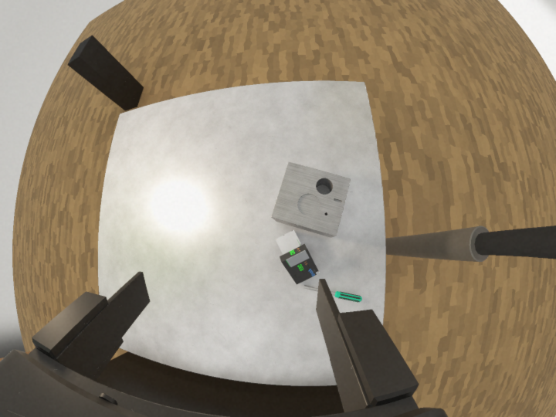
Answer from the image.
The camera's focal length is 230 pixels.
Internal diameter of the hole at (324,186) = 31 mm
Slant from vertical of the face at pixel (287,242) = 90 degrees
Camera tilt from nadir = 11 degrees
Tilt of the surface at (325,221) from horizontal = 0 degrees
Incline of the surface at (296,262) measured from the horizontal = 43 degrees
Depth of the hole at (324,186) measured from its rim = 50 mm
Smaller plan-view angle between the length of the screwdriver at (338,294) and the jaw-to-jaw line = 15 degrees
